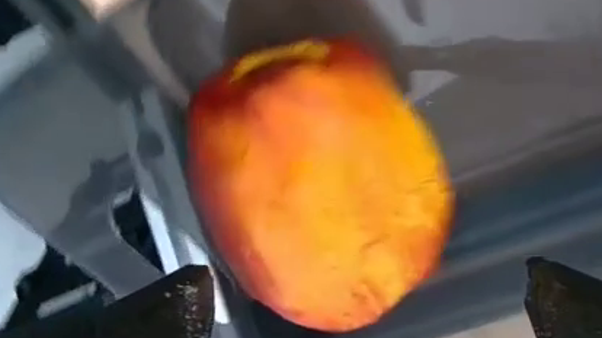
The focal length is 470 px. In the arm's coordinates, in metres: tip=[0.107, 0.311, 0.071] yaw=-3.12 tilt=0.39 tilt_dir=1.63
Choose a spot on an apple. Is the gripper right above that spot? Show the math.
Apple: at (319, 188)
Going straight down, the gripper lands at: (371, 211)
Offset right in the image ≈ -0.014 m
Offset up in the image ≈ 0.005 m
Image right, in the arm's axes = (cos(yaw), sin(yaw)) = (cos(-3.12), sin(-3.12)) = (-1.000, -0.022)
Image up, in the arm's axes = (-sin(yaw), cos(yaw)) = (0.022, -1.000)
Move = offset right × image right + offset up × image up = -0.014 × (-1.000, -0.022) + 0.005 × (0.022, -1.000) = (0.014, -0.005) m
New position = tip + move = (0.107, 0.311) + (0.014, -0.005) = (0.121, 0.306) m
Length of the move = √(0.014² + (-0.005)²) = 0.015 m
Lined up (within 0.02 m)? 0.015 < 0.02, so yes
